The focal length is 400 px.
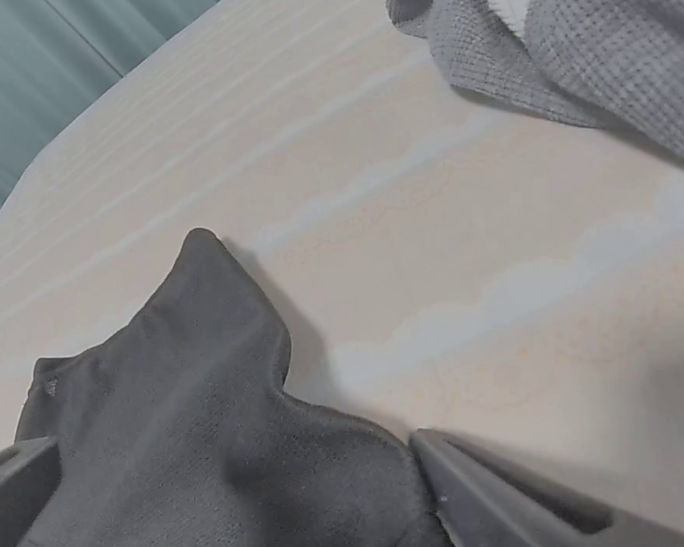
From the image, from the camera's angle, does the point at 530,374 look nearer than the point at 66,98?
Yes

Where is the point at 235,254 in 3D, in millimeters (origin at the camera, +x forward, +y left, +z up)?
(183, 49, 9)

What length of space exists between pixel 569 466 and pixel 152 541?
4.39 inches

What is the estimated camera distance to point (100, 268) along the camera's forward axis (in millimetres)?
249

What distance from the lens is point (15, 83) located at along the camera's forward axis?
3.547 feet

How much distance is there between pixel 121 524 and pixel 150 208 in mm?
218

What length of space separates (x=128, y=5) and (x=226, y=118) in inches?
46.53

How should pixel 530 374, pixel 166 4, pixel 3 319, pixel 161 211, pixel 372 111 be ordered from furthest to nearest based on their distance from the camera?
1. pixel 166 4
2. pixel 3 319
3. pixel 161 211
4. pixel 372 111
5. pixel 530 374

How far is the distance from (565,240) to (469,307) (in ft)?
0.11

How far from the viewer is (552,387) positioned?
0.10 m

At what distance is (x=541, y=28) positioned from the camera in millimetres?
113

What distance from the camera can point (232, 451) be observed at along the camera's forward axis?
0.351 ft

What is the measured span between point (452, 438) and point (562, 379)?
30mm

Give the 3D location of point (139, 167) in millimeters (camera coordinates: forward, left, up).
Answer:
(339, 189, 101)

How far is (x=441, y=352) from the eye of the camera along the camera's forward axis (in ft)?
0.37

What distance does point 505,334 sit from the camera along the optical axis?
108 mm

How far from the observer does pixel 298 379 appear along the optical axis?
0.13m

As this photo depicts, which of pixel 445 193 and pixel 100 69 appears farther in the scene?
pixel 100 69

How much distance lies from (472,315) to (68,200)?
1.628 feet

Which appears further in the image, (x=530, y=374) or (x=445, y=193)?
(x=445, y=193)

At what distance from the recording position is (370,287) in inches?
5.41

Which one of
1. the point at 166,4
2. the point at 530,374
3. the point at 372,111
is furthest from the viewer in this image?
the point at 166,4

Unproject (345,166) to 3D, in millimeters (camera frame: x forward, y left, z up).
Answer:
(182, -3, 48)
